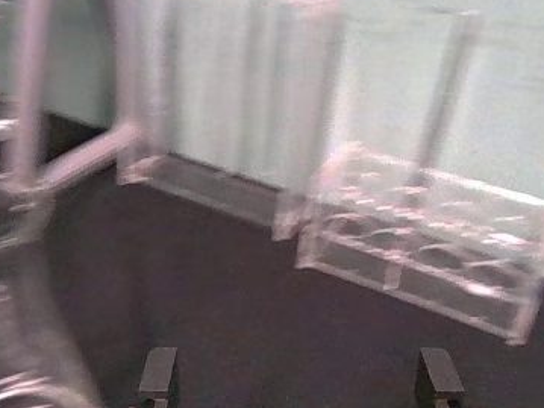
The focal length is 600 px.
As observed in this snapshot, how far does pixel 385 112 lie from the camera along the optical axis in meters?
0.457

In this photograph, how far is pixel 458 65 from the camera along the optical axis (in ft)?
1.367

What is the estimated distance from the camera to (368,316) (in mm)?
395

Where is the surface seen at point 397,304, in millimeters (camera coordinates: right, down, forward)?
(85, 67, 406)

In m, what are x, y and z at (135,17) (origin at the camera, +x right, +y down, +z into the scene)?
(-0.105, -0.144, 0.452)

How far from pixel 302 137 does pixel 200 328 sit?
0.186 m

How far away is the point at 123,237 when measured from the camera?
44.2 centimetres

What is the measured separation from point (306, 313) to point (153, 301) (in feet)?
0.326

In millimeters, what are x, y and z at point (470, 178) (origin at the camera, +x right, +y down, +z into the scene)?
(149, -20, 449)

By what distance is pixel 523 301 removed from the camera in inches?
14.82

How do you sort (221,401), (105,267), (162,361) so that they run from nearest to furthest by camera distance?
(162,361) < (221,401) < (105,267)

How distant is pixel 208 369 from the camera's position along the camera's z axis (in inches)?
13.61

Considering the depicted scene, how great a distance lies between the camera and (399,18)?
1.382ft

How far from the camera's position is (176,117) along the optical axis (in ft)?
1.776

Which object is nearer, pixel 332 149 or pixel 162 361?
pixel 162 361

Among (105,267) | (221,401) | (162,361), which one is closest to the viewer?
(162,361)

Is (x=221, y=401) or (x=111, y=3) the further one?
(x=111, y=3)

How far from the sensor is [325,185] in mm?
485

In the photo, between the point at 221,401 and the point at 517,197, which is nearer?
the point at 221,401

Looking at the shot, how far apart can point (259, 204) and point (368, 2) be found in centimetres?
18.0

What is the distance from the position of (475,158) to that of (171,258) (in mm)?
233

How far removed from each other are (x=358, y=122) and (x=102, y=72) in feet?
0.854

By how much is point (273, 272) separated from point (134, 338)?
11.1 cm
